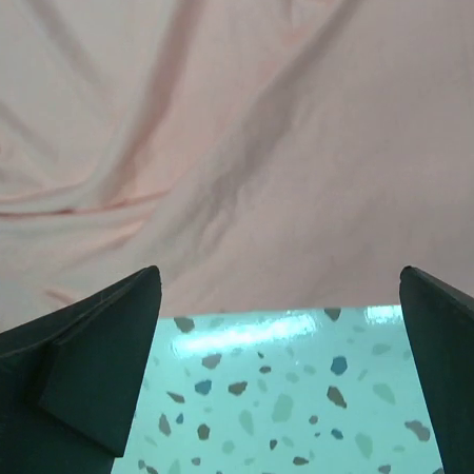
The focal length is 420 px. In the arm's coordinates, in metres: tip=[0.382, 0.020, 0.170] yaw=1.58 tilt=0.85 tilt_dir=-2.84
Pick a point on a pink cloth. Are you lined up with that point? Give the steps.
Pink cloth: pixel (276, 136)
Going straight down, the gripper lands at: (350, 237)
Error right in the image ≈ -0.054 m
Error up in the image ≈ 0.074 m
Image right, in the arm's axes = (cos(yaw), sin(yaw)) = (cos(1.58), sin(1.58)) = (-0.009, 1.000)
Image up, in the arm's axes = (-sin(yaw), cos(yaw)) = (-1.000, -0.009)
Move = error right × image right + error up × image up = -0.054 × (-0.009, 1.000) + 0.074 × (-1.000, -0.009) = (-0.074, -0.055) m
Target = tip + move = (0.382, 0.020) + (-0.074, -0.055) = (0.308, -0.035) m
Distance to move = √((-0.074)² + (-0.055)²) = 0.092 m
Lined up (within 0.02 m)? 0.092 ≥ 0.02, so no
